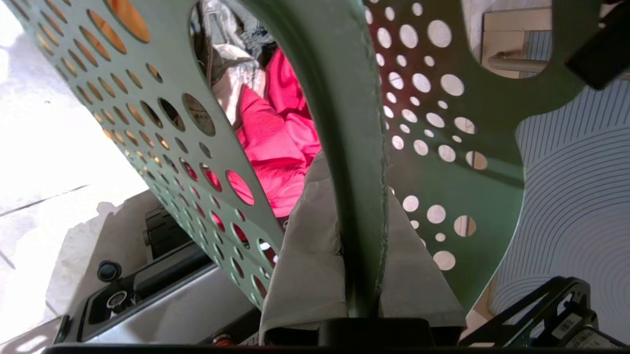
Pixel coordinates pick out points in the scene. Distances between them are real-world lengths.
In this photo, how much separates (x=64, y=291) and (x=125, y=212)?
17.5 centimetres

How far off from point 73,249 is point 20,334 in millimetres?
176

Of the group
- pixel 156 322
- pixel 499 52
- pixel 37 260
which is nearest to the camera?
pixel 156 322

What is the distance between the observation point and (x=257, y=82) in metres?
0.48

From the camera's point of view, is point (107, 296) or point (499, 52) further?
point (499, 52)

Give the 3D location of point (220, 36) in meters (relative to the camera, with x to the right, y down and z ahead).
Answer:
(-0.131, -0.203, 0.451)

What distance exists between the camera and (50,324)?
0.57 meters

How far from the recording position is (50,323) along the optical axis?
0.57 m

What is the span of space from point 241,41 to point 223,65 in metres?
0.04

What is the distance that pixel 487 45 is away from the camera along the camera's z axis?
748 millimetres

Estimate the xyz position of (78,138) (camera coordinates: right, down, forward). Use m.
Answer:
(-0.363, -0.065, 0.492)

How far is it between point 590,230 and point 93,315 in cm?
90.3

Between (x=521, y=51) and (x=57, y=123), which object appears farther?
(x=521, y=51)

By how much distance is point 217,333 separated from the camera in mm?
426

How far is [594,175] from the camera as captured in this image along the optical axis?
65.1 cm

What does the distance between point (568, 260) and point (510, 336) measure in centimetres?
48.3

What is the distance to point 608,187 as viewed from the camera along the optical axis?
2.092ft

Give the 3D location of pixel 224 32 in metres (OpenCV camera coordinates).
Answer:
(-0.126, -0.208, 0.451)

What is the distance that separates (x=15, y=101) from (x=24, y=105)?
11mm

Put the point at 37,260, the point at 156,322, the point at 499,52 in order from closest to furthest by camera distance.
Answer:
the point at 156,322, the point at 37,260, the point at 499,52

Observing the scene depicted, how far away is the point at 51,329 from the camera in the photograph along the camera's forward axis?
1.885ft

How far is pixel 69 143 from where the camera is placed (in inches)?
19.22
